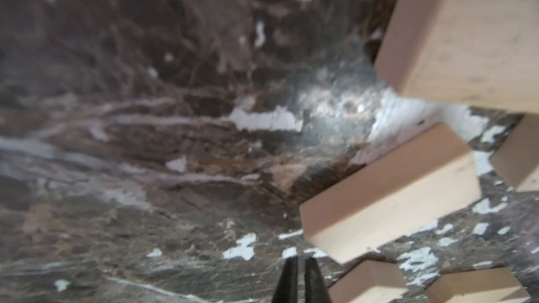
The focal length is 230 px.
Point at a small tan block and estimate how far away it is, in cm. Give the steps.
Location: (463, 290)
Endpoints: (426, 294), (519, 282)
Span in the image = √((519 − 426)² + (294 − 282)²) = 94 px
Actual span ≈ 6.8 cm
Distance = focal length × actual span ÷ span in the image = 230 × 6.8 ÷ 94 = 16.6 cm
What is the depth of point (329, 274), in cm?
14.0
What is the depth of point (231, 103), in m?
0.061
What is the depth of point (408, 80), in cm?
4.9
